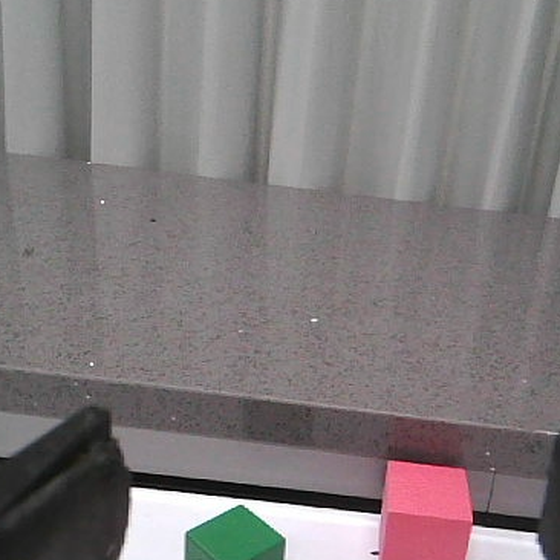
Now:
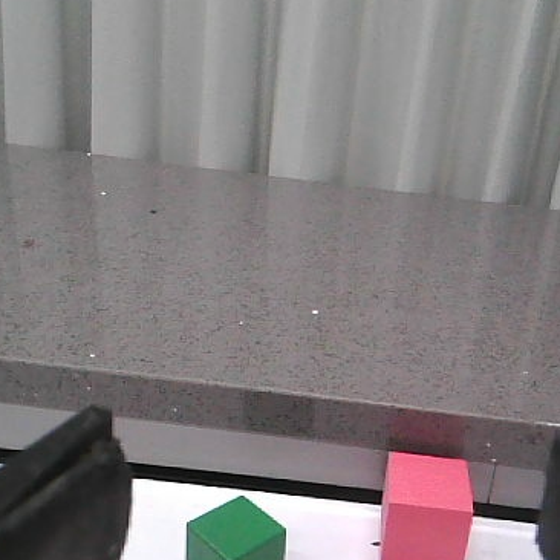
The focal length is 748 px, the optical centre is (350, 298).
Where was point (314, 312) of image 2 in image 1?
[313, 321]
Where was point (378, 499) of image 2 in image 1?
[377, 508]
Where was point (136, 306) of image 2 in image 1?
[136, 315]
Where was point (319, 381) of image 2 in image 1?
[318, 390]
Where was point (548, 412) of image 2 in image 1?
[547, 420]
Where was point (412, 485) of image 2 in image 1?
[411, 494]
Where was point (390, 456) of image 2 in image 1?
[389, 465]
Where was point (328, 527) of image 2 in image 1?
[327, 536]
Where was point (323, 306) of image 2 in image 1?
[322, 315]
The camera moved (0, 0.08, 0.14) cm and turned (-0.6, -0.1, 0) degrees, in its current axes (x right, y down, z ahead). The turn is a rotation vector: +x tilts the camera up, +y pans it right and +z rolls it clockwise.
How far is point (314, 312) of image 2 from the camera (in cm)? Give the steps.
Same point in image 1: (313, 321)
Lens distortion: small
Corrected for the turn = (313, 321) rotated by (0.6, 0.1, 0) degrees = (314, 313)
Disparity in y = 313 − 312 = 1 px, too small to triangulate
Estimated depth ≈ 71.0 cm
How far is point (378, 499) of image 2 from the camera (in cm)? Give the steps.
Same point in image 1: (377, 508)
Lens distortion: small
Corrected for the turn = (377, 508) rotated by (0.6, 0.1, 0) degrees = (378, 500)
Disparity in y = 500 − 499 = 1 px, too small to triangulate
Estimated depth ≈ 61.9 cm
